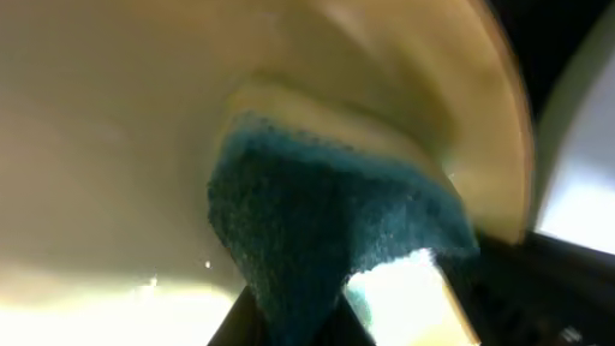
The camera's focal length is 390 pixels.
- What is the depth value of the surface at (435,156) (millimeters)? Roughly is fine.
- The range from the camera to the surface at (435,156) is 91 mm.
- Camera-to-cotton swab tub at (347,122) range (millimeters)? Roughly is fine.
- I don't see the cotton swab tub anywhere in the frame.
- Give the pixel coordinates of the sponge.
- (323,228)
